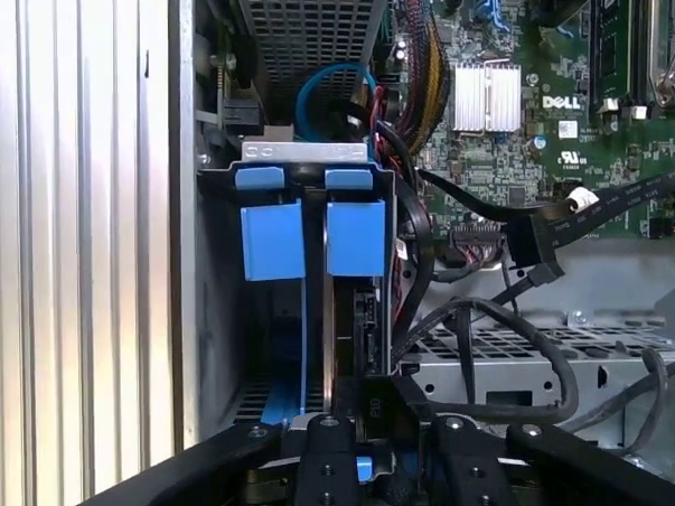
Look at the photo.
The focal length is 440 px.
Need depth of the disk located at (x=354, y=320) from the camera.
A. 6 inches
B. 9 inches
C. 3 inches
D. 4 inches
A. 6 inches

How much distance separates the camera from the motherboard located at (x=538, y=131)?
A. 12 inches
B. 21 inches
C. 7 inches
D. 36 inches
A. 12 inches

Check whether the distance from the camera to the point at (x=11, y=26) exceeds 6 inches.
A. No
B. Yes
B. Yes

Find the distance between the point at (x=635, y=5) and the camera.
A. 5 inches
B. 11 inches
B. 11 inches

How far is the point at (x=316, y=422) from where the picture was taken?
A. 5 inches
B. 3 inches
A. 5 inches

